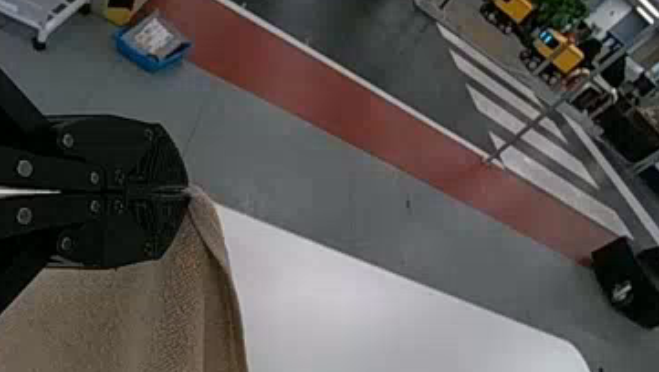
how far away is the spot at pixel (455, 345) from the camera in this shot
Use feet. Just the number. 1.8
depth from camera for the spot at pixel (221, 175)
Use feet. Just the number. 5.5
Of the spot at pixel (444, 230) and the spot at pixel (557, 285), which sits deeper in the scene? spot at pixel (557, 285)
